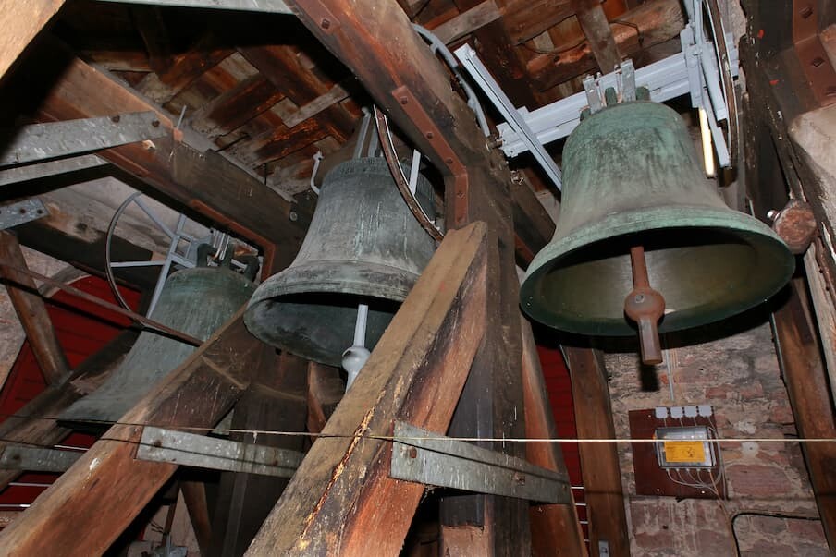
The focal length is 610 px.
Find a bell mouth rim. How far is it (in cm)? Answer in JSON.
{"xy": [645, 224], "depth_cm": 172.6}
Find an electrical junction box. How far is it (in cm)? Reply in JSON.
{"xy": [677, 452], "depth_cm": 333.6}
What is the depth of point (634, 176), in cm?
197.9
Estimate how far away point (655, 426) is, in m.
3.492
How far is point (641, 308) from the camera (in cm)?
186.0
